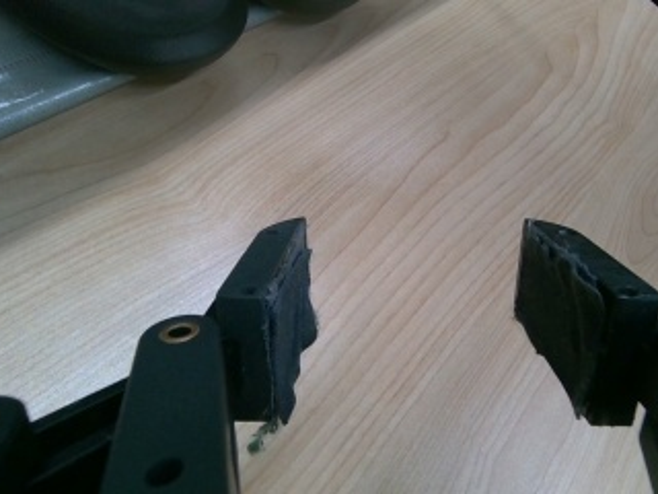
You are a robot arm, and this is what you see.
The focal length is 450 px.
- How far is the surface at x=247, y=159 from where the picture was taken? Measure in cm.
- Somewhere near 21.1 cm.
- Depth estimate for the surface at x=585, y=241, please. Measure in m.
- 0.086 m, roughly.
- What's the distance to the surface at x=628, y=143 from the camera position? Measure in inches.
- I'd say 11.6 in.
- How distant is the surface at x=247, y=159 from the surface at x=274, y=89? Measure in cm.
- Somewhere around 4.7 cm.
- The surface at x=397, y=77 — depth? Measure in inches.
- Its depth is about 10.3 in.
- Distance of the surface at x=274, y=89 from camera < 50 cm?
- yes
